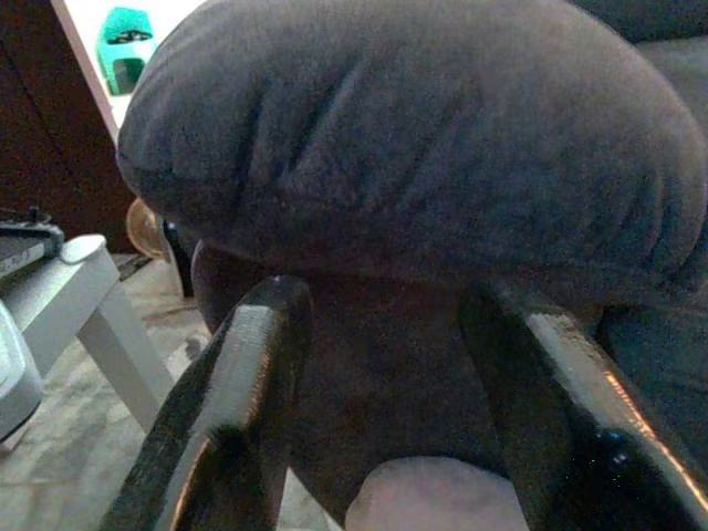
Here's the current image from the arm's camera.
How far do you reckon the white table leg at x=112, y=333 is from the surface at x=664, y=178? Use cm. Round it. approximately 53 cm
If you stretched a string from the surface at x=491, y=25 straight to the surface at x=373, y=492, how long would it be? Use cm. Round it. approximately 29 cm
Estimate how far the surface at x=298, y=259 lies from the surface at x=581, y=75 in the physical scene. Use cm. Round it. approximately 13 cm
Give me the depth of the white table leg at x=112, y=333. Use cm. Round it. approximately 51 cm
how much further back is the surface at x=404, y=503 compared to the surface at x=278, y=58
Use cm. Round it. approximately 15 cm
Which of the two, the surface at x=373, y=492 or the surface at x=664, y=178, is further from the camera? the surface at x=373, y=492
